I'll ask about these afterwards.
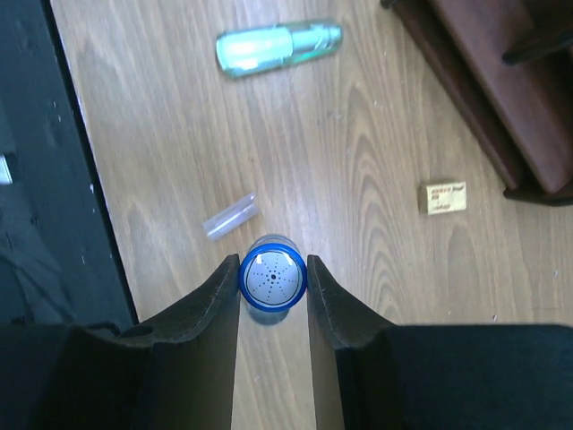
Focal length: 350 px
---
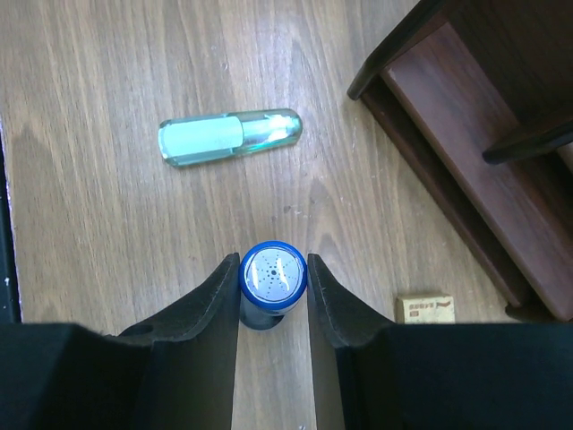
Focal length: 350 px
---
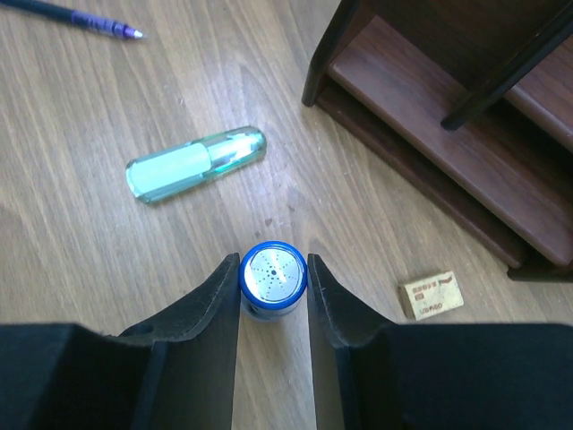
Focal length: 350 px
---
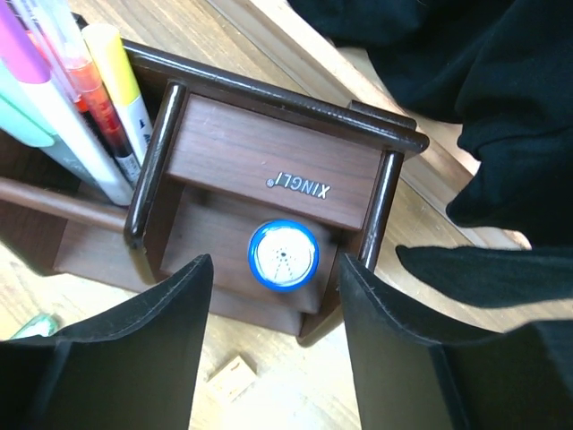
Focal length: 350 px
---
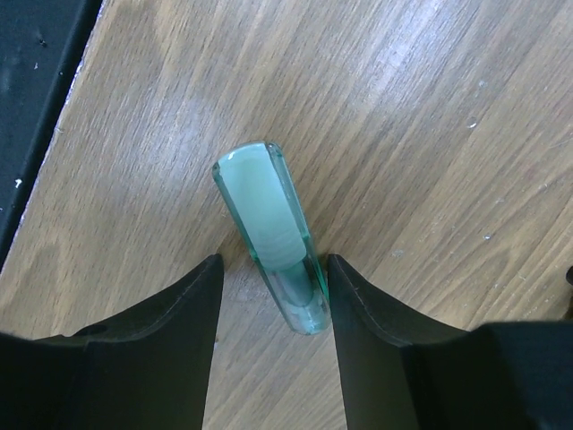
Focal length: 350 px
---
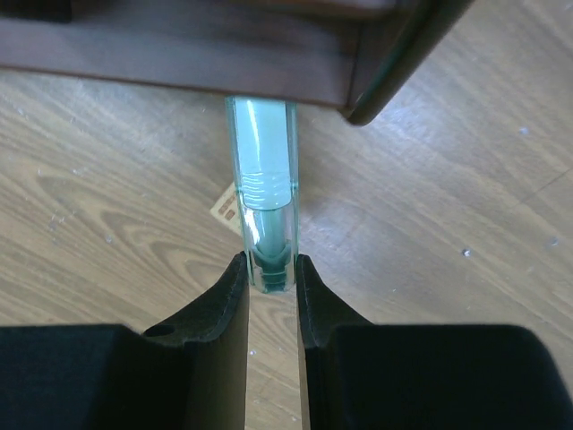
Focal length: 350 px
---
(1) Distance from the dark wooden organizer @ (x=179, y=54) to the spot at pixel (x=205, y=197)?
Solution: 8 cm
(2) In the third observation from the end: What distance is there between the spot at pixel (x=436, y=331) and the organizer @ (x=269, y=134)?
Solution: 12 cm
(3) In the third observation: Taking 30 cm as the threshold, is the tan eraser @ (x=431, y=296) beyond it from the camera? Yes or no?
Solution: no
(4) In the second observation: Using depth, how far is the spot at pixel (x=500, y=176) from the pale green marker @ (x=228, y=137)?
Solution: 15 cm
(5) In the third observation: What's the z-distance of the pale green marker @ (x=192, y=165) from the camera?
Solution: 21 cm
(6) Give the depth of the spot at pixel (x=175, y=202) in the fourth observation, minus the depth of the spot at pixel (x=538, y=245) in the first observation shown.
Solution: -11 cm
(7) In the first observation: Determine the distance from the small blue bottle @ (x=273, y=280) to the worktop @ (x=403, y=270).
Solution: 19 cm
